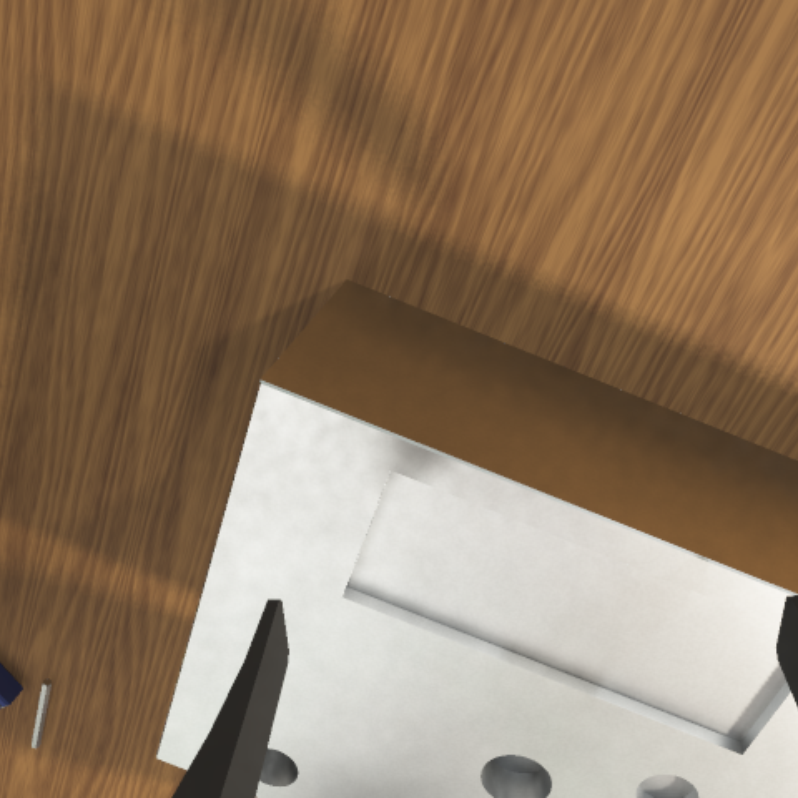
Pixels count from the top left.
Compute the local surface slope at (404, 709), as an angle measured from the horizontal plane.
About 0 deg
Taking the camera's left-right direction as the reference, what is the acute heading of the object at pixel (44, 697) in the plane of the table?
About 72 deg
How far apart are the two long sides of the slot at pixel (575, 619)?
About 37 mm
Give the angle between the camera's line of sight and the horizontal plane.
About 60 deg
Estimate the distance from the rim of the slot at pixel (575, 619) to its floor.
About 4 mm
